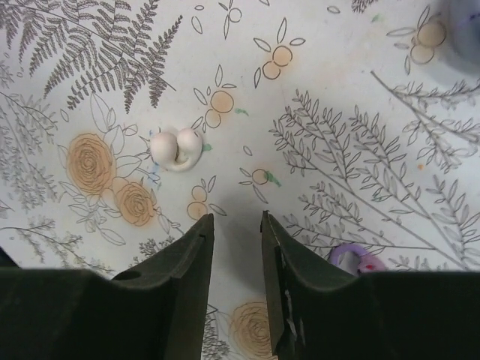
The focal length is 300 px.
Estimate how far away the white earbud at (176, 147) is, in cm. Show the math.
Physical span: about 2.0 cm
Edge pixels: (174, 135), (180, 171)
Apparent span = sqrt((180 - 174)^2 + (171 - 135)^2) = 36 px
Depth = focal length * physical span / apparent span = 300 * 2.0 / 36 = 16.7 cm
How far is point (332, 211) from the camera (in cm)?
14.1
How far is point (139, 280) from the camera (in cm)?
6.9
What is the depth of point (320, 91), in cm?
13.5
